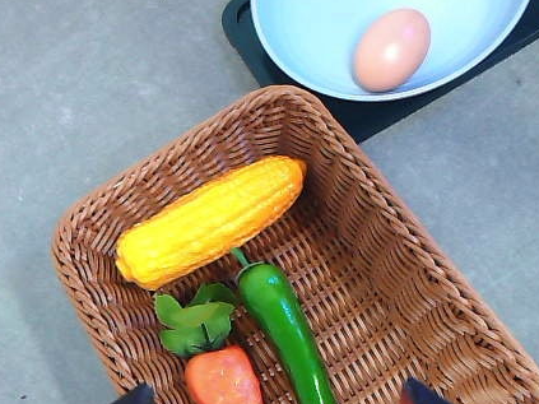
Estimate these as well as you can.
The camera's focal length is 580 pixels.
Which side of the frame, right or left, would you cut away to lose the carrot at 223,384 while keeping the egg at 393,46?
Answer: left
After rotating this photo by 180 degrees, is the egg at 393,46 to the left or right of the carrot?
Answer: left
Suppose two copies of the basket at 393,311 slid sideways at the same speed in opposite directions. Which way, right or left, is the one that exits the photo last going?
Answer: left
